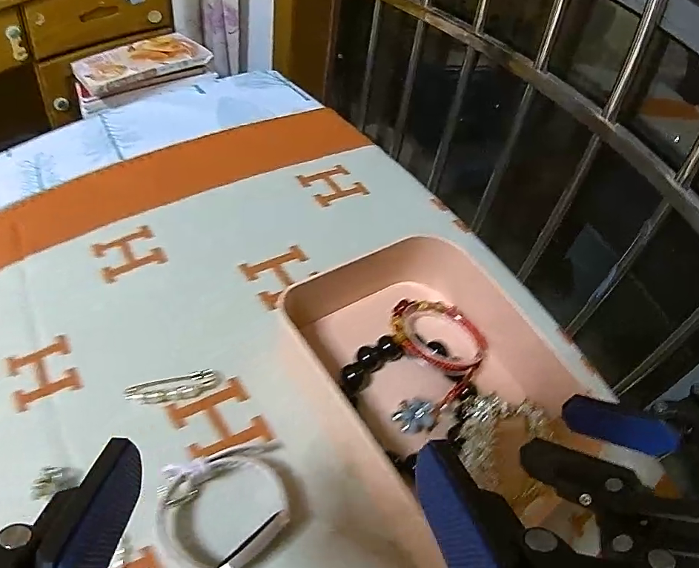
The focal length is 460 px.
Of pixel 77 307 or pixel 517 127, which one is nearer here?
pixel 77 307

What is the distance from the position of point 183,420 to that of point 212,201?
0.184 metres

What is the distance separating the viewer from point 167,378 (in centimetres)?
24.8

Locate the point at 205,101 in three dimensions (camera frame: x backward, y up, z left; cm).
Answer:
(-45.2, 20.2, 14.8)

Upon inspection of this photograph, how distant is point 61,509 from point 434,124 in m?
0.783

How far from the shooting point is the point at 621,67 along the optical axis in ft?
1.395

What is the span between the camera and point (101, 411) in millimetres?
227

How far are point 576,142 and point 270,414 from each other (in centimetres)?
51.6

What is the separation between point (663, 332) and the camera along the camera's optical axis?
0.492 metres

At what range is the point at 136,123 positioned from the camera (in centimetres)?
41.5

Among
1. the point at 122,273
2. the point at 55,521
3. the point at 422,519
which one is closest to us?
the point at 55,521

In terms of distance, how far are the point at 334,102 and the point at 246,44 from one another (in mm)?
295

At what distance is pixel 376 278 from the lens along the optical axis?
0.296 m

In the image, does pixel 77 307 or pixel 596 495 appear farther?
pixel 77 307

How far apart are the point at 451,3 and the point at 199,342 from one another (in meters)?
0.642

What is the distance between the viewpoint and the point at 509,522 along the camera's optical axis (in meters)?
0.080

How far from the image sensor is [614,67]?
0.440 metres

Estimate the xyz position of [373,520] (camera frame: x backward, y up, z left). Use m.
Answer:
(-0.218, -0.123, -0.017)

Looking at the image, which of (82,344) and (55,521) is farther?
(82,344)

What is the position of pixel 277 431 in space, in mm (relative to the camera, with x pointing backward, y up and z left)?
(-241, -82, 39)

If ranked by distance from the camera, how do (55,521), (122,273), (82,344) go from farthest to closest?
1. (122,273)
2. (82,344)
3. (55,521)

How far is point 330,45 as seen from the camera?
0.883 m

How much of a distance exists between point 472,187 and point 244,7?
704mm
